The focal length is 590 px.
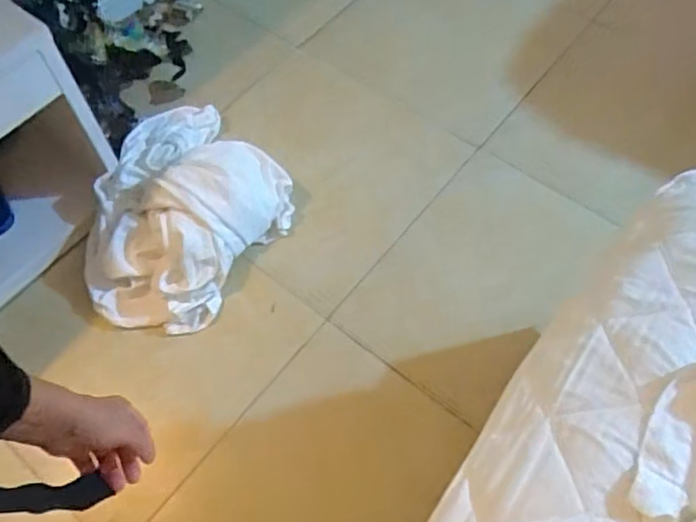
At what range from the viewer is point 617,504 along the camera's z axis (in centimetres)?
58.6

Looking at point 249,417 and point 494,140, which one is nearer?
point 249,417

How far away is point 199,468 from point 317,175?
73.6cm

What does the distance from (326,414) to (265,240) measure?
16.49 inches

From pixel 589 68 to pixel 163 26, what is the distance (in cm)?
121.8

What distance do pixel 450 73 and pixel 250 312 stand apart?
2.858 ft

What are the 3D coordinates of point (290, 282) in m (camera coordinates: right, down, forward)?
(-0.128, 0.048, 1.312)

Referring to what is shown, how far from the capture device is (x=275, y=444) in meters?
1.16

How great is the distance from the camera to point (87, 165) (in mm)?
1279

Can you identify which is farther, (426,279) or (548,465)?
(426,279)

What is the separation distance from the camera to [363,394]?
3.939 feet

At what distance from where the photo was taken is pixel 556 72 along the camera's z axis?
163.8 cm

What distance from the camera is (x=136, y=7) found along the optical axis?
174.6cm

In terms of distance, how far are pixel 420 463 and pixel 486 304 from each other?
358 millimetres

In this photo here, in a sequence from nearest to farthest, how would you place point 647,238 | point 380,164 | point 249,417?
point 647,238
point 249,417
point 380,164

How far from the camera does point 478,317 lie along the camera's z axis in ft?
4.11

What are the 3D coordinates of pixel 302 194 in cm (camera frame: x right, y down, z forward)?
(-11.1, -16.0, 143.7)

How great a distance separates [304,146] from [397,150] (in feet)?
0.79

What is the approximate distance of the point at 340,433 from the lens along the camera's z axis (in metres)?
1.17

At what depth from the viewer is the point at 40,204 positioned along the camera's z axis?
1.35 meters

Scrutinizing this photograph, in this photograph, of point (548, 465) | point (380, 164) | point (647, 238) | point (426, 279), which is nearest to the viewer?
point (548, 465)

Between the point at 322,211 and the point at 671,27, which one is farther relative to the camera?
the point at 671,27

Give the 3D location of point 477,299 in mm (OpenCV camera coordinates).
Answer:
(275, 82, 1277)
